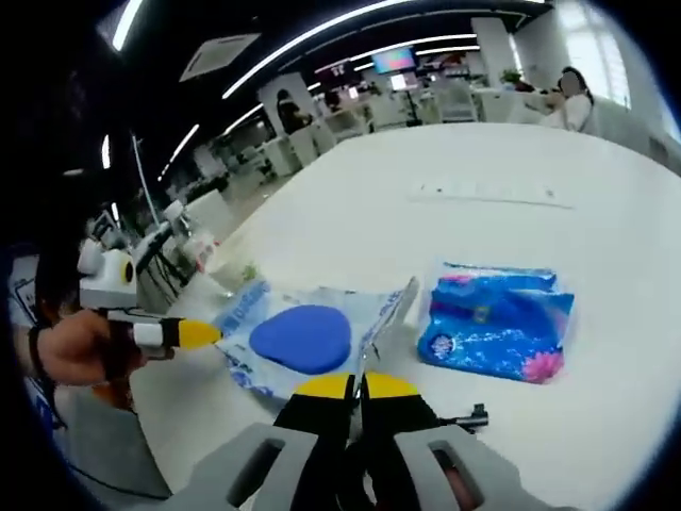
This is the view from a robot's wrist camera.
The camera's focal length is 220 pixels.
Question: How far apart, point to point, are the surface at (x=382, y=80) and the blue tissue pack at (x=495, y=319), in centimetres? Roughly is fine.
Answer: 403 centimetres

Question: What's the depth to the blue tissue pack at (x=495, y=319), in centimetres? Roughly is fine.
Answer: 16 centimetres

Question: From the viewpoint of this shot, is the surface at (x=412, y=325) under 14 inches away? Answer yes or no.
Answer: Yes

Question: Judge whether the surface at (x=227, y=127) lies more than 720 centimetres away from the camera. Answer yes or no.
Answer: No

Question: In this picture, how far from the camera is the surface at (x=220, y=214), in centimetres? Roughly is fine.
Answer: 167 centimetres

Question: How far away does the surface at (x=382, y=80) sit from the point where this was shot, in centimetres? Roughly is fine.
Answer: 274 centimetres

